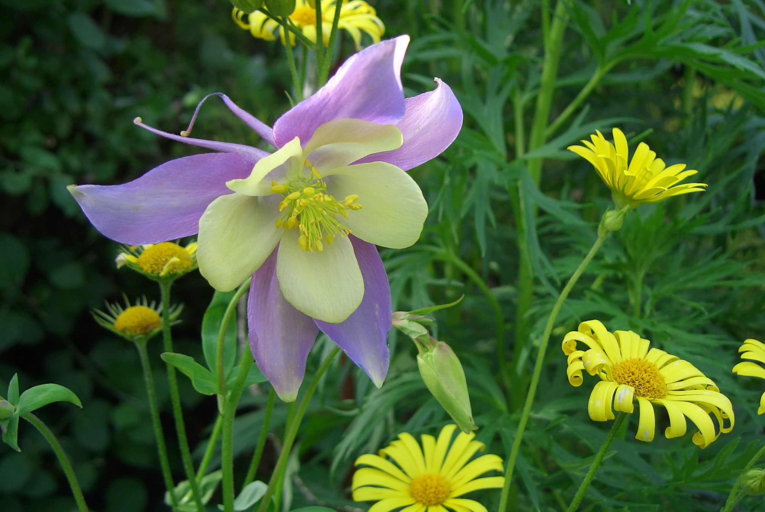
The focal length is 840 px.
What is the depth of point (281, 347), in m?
0.166
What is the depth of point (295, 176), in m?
0.168
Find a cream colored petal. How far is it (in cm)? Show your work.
Location: (381, 203)
Endpoints: (335, 169), (419, 235)
Apparent size = √((419 − 335)² + (235 − 169)²) = 107 px
Actual size ≈ 2.1 cm
Depth = focal length × actual size ÷ apparent size = 840 × 2.1 ÷ 107 = 16.5 cm
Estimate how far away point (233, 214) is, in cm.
15.6
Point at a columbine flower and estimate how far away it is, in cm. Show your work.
Location: (278, 189)
Endpoints: (202, 274), (459, 106)
Apparent size = √((459 − 202)² + (274 − 106)²) = 307 px
Actual size ≈ 5.9 cm
Depth = focal length × actual size ÷ apparent size = 840 × 5.9 ÷ 307 = 16.1 cm
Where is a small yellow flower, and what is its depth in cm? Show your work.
Location: (644, 382)
Endpoints: (563, 341), (731, 427)
Apparent size = √((731 − 563)² + (427 − 341)²) = 189 px
Actual size ≈ 3.7 cm
Depth = focal length × actual size ÷ apparent size = 840 × 3.7 ÷ 189 = 16.4 cm
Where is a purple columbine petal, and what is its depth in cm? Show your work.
Location: (161, 199)
Endpoints: (91, 222), (252, 168)
Apparent size = √((252 − 91)² + (222 − 168)²) = 170 px
Actual size ≈ 3.1 cm
Depth = focal length × actual size ÷ apparent size = 840 × 3.1 ÷ 170 = 15.3 cm
